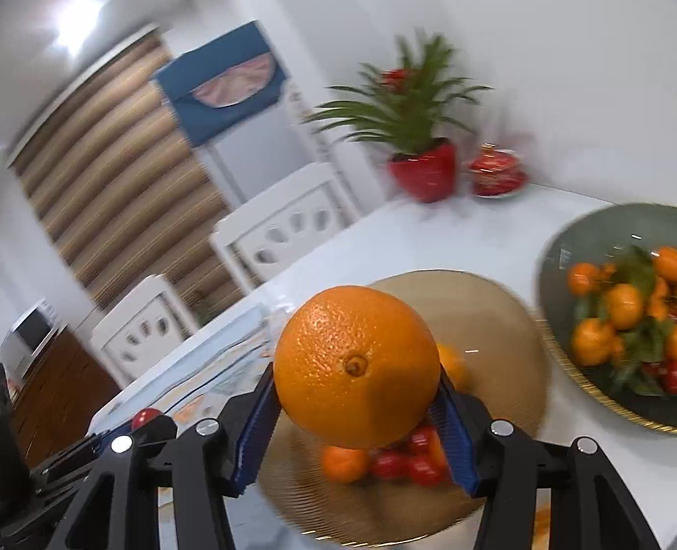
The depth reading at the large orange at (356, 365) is 9.1 cm.
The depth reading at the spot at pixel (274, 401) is 10.3 cm.
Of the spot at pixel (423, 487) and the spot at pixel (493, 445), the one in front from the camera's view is the spot at pixel (493, 445).
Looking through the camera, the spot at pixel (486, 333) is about 26.0 cm away.
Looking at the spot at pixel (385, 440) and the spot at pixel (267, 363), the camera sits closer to the spot at pixel (385, 440).
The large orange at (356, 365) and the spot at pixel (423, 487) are 18.2 cm apart.
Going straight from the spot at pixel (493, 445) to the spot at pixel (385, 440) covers 4.0 cm.
